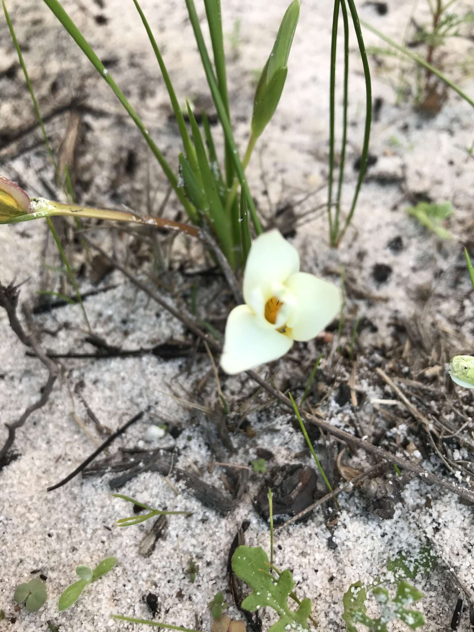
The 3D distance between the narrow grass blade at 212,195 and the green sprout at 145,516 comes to 10.9 cm.
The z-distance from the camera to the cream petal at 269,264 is 15.5 cm.
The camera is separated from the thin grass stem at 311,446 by 17.4 cm.
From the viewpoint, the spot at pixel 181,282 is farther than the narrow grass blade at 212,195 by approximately 4.0 cm.
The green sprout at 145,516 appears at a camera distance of 18.0 cm.
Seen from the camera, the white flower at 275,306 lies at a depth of 16.5 cm.
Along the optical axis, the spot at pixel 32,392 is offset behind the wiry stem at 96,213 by 3.5 cm.
